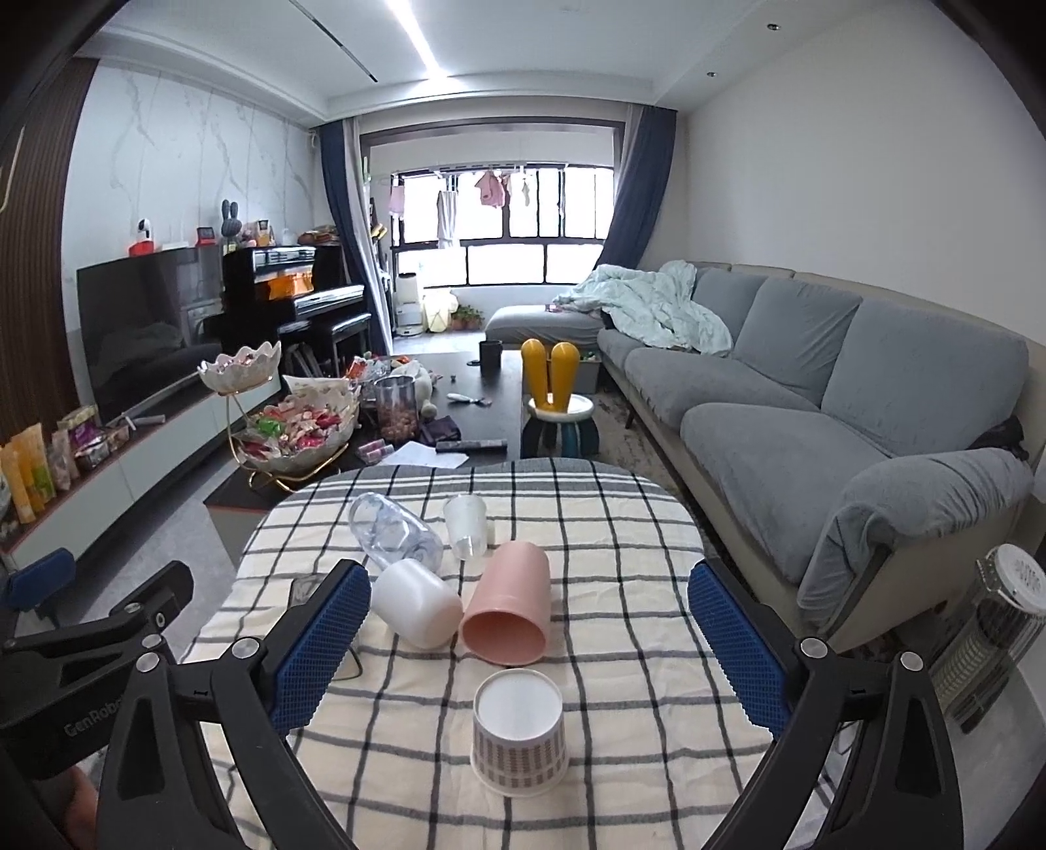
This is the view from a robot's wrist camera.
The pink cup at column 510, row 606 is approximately 6.6 cm in width.
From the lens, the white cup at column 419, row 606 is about 31.0 cm away.
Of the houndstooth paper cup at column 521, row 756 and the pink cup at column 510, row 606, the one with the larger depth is the pink cup.
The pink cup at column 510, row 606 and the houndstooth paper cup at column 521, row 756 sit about 12.6 cm from each other.
